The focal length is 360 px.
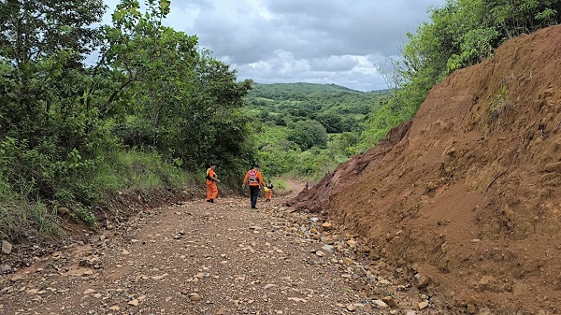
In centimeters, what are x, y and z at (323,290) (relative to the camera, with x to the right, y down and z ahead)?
(59, 180, 493)

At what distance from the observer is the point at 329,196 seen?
9.75 meters

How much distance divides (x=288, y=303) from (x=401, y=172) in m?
4.33

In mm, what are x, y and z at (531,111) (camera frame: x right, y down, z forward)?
(3725, -680, 5379)

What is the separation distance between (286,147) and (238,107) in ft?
117

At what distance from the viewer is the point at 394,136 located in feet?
33.9

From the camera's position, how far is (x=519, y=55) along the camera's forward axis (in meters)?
6.51

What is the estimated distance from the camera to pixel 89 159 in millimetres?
8344

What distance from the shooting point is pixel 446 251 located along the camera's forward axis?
15.9ft

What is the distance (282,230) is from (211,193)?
15.1 feet

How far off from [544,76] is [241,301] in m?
5.53

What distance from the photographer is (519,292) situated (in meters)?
3.81

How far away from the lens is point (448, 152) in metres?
6.53

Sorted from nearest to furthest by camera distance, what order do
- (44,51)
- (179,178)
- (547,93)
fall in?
1. (547,93)
2. (44,51)
3. (179,178)

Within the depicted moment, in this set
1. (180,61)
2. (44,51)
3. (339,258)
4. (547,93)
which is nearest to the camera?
(547,93)

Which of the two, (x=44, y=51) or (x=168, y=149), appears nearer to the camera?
(x=44, y=51)

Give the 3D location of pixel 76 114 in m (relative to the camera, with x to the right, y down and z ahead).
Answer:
(-4.61, -0.97, 8.19)

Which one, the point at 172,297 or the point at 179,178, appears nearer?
the point at 172,297

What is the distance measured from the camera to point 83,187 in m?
7.35

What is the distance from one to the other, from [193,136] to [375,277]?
1169cm

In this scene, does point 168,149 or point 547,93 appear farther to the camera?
point 168,149

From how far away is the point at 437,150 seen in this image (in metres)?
7.22

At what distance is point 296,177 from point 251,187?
29.4m
